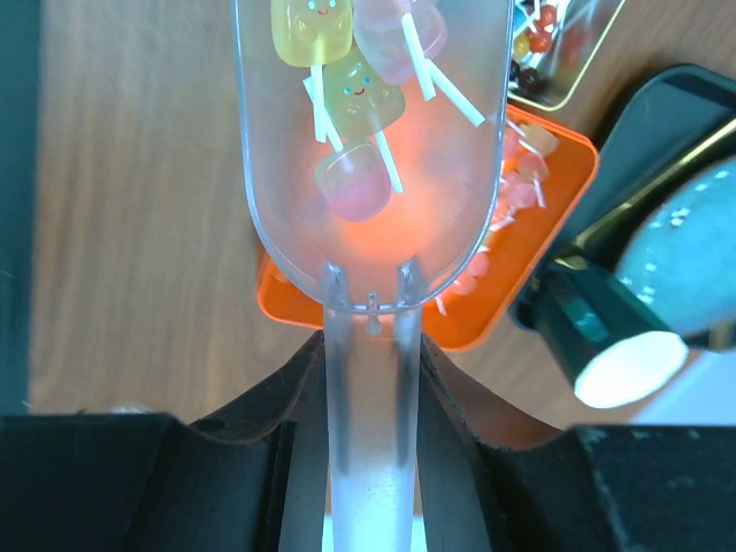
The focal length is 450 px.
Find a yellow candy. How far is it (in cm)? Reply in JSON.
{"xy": [311, 29], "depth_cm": 9.6}
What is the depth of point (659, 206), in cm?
36.7
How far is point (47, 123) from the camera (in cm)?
26.4
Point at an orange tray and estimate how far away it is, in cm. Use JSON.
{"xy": [518, 246], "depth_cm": 34.9}
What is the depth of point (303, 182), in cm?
10.5
